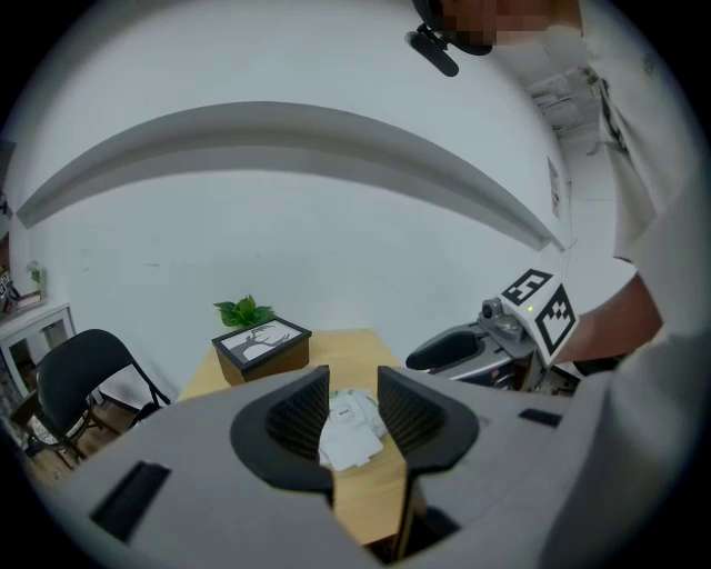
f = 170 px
> What's the length of the vector from the green plant @ (x=244, y=312) to the spot @ (x=349, y=426)?
Around 0.468m
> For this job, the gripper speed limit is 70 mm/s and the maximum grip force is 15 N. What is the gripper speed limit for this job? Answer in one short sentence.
The gripper speed limit is 70 mm/s.
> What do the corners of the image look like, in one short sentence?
The corners are dark, with a rounded fisheye vignette.
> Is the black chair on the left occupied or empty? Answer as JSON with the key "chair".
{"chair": "empty"}
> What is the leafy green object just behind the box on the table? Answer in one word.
Plant
